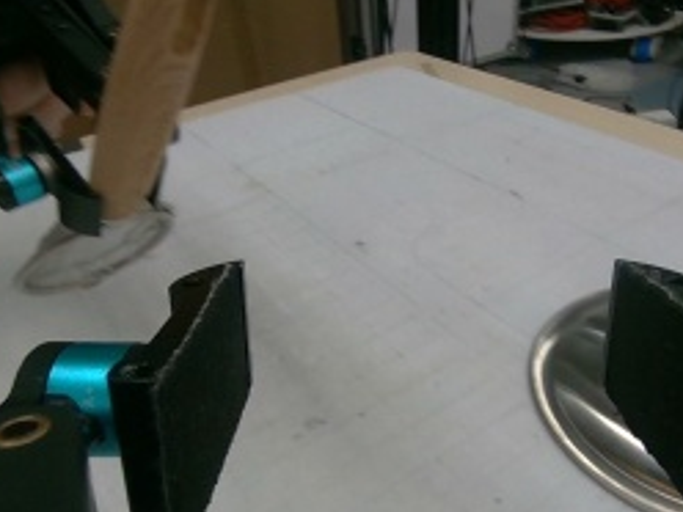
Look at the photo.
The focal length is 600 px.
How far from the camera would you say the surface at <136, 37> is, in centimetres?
Close to 14.0 cm.

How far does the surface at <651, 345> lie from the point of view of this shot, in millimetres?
Somewhere near 89 mm.

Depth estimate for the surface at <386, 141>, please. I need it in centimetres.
It's about 51.2 cm away.

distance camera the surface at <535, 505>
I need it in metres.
0.215 m, roughly.

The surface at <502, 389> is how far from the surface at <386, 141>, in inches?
About 11.6 in.

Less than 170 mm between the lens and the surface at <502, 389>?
No.

